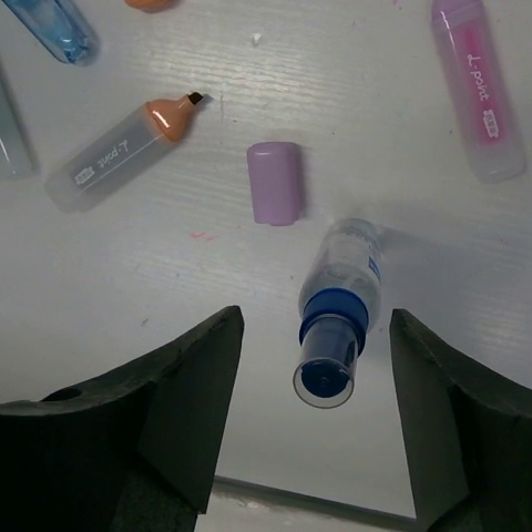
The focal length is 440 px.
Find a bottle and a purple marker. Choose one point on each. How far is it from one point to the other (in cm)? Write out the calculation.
Bottle: pixel (339, 298), depth: about 14.5 cm
Purple marker: pixel (460, 24), depth: about 19.2 cm
Gap across the image: about 13.0 cm
Depth gap = 19.2 - 14.5 = 4.7 cm
Total distance = sqrt(gap across the image^2 + depth gap^2) = sqrt(13.0^2 + 4.7^2) = 13.8 cm
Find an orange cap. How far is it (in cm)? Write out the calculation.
Pixel: (170, 115)
Edges: (174, 101), (181, 136)
Size in the image = sqrt((181 - 174)^2 + (136 - 101)^2) = 36 px
Real size: about 1.7 cm
Distance = focal length * real size / size in the image = 440 * 1.7 / 36 = 20.8 cm
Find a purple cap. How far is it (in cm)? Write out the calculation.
Pixel: (273, 161)
Edges: (273, 142), (275, 225)
Size in the image = sqrt((275 - 273)^2 + (225 - 142)^2) = 83 px
Real size: about 4.1 cm
Distance = focal length * real size / size in the image = 440 * 4.1 / 83 = 21.7 cm
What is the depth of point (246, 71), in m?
0.22
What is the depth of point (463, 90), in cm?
20.3
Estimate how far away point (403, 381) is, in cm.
12.1
